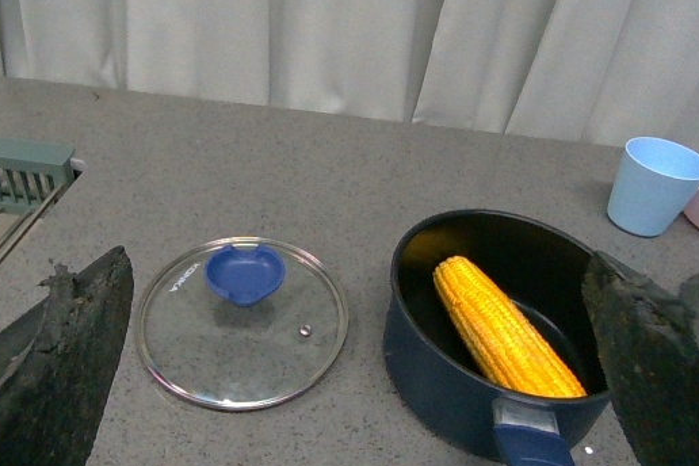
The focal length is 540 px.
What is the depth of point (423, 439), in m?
0.363
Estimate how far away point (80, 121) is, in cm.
69.0
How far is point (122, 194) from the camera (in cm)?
57.0
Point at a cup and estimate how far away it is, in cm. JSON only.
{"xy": [661, 172], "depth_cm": 51.2}
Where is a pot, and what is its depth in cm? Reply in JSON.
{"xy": [528, 431], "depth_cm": 29.1}
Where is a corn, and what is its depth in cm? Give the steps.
Position in the image: (514, 356)
Edges: (475, 360), (525, 318)
Apparent size = √((525 − 475)² + (360 − 318)²) = 65 px
Real size ≈ 4.6 cm
Depth = focal length × real size ÷ apparent size = 540 × 4.6 ÷ 65 = 38.2 cm
